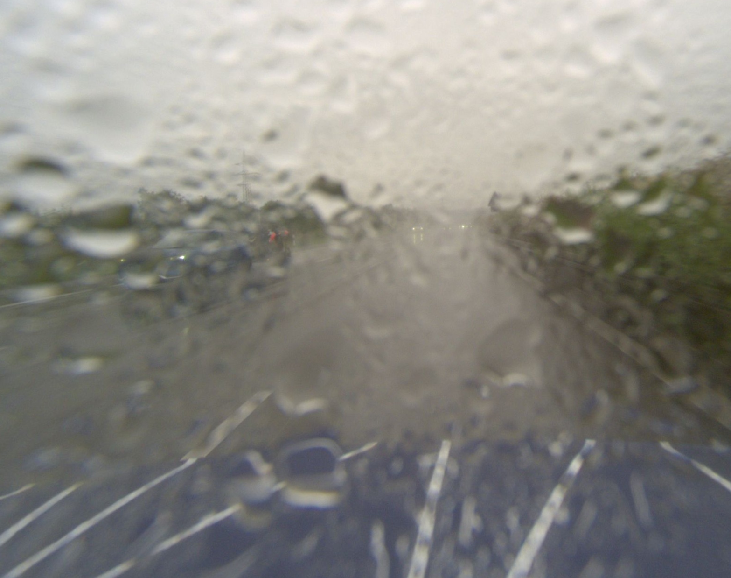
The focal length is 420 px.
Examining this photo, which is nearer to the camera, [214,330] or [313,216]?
[214,330]

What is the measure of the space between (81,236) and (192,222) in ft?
32.2

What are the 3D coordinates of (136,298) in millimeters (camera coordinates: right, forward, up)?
(-5567, 12233, -122)

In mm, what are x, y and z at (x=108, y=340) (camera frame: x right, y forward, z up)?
(-3806, 7638, -712)

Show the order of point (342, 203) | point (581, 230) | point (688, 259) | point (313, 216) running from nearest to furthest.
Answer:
1. point (688, 259)
2. point (581, 230)
3. point (313, 216)
4. point (342, 203)

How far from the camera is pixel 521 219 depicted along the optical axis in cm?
1679

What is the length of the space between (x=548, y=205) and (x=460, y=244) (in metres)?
3.80

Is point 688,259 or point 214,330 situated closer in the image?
point 688,259

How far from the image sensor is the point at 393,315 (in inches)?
311

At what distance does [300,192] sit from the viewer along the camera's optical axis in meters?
55.4

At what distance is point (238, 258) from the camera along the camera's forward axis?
1483 centimetres

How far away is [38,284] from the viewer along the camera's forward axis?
17.0m

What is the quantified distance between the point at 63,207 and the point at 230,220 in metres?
14.2

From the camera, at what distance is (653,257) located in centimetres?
446

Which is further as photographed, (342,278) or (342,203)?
(342,203)

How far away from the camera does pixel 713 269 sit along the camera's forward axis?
352 centimetres

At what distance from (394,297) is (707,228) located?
6366 mm

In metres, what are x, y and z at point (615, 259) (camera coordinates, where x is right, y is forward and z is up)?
(4.22, 6.52, 0.45)

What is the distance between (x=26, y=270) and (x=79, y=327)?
45.4 feet

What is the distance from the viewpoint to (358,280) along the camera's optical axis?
518 inches

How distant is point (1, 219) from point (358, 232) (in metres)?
53.0

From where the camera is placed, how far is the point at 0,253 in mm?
20754

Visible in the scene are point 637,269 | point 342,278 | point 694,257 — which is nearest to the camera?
point 694,257
